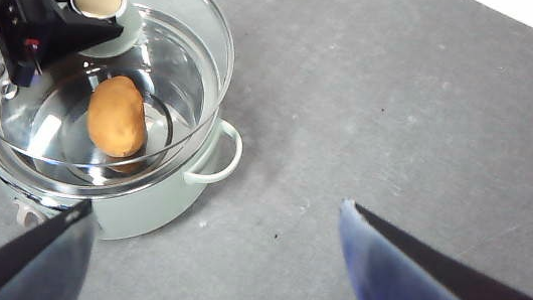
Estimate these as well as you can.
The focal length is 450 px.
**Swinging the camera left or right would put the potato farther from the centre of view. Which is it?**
right

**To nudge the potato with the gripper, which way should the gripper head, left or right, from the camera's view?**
left

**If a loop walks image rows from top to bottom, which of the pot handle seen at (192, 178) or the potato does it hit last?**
the pot handle

